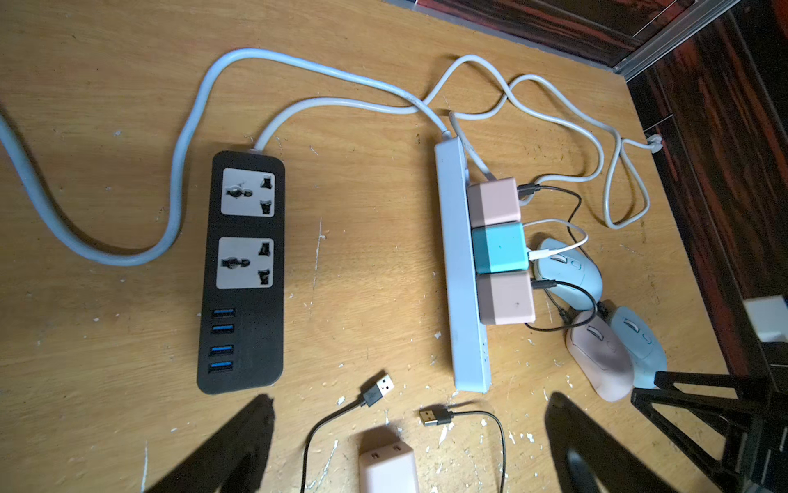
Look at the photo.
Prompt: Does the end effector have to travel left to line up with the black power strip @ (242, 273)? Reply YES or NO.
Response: YES

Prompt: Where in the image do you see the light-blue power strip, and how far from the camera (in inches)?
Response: (462, 273), 10 in

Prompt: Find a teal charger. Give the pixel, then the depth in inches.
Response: (498, 247), 10 in

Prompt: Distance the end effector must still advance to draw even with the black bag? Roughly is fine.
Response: There isn't a black bag in this view.

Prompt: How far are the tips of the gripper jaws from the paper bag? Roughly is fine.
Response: I don't see a paper bag.

